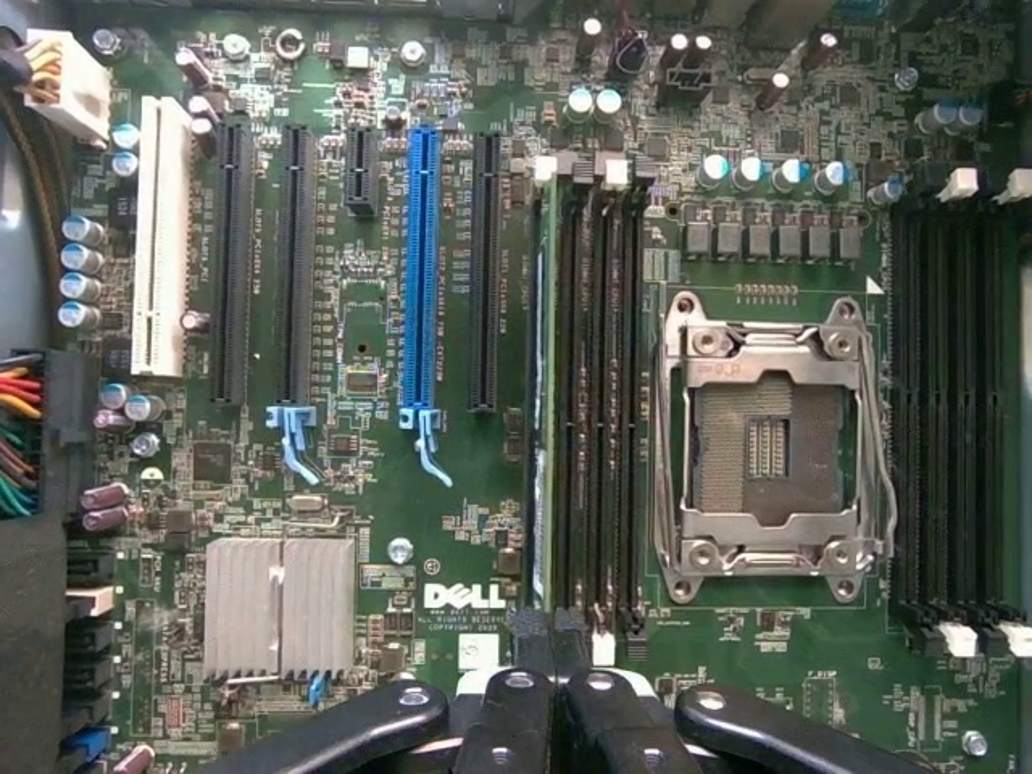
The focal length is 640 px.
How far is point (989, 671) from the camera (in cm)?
21.7
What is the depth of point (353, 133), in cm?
20.0
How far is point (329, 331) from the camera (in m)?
0.209
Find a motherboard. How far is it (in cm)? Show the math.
Location: (478, 321)
Edge pixels: (101, 389), (1016, 386)
Size in the image = √((1016 - 101)² + (389 - 386)²) = 915 px
Real size ≈ 30.7 cm
Distance = focal length · real size / size in the image = 640 · 30.7 / 915 = 21.5 cm
